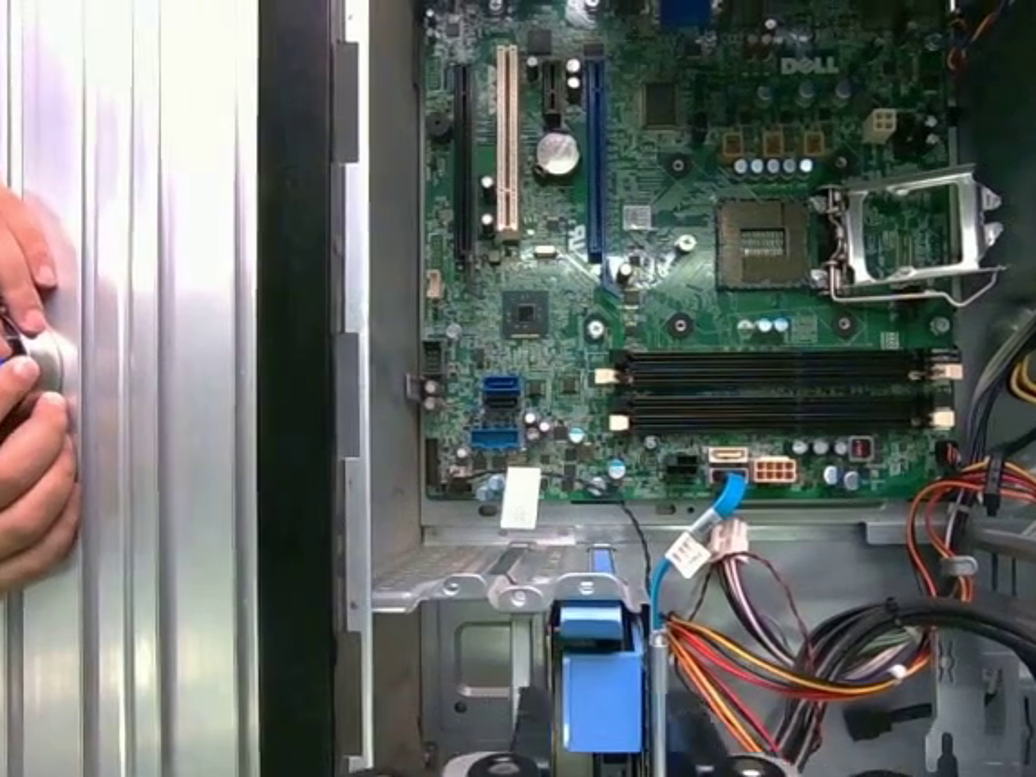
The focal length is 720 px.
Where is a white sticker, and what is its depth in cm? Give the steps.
Location: (523, 479)
Opposite edges: (520, 467), (520, 528)
Apparent size = 528 - 467 = 61 px
Physical size: about 2.4 cm
Depth = focal length * physical size / apparent size = 720 * 2.4 / 61 = 28.3 cm
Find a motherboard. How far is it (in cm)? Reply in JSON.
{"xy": [635, 335], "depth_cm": 32.9}
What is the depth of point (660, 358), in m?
0.323
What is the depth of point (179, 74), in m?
0.358
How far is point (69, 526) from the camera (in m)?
0.347
